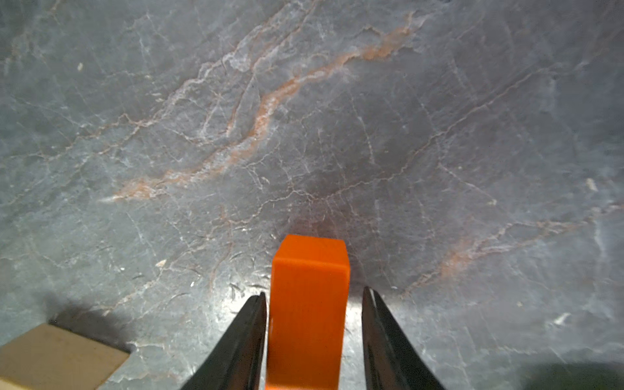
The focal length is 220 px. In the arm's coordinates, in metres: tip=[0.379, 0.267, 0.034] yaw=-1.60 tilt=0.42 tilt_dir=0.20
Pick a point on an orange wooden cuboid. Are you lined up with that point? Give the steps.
Orange wooden cuboid: pixel (308, 270)
Going straight down, the gripper lands at: (319, 316)
Error right in the picture ≈ -0.004 m
Error up in the picture ≈ 0.024 m
Picture right, in the arm's axes = (cos(yaw), sin(yaw)) = (cos(-1.60), sin(-1.60)) = (-0.029, -1.000)
Picture up, in the arm's axes = (-sin(yaw), cos(yaw)) = (1.000, -0.029)
Move = error right × picture right + error up × picture up = -0.004 × (-0.029, -1.000) + 0.024 × (1.000, -0.029) = (0.024, 0.003) m
Target = tip + move = (0.379, 0.267) + (0.024, 0.003) = (0.403, 0.270) m
Length of the move = √(0.024² + 0.003²) = 0.024 m
Lined up (within 0.02 m)? 0.024 ≥ 0.02, so no
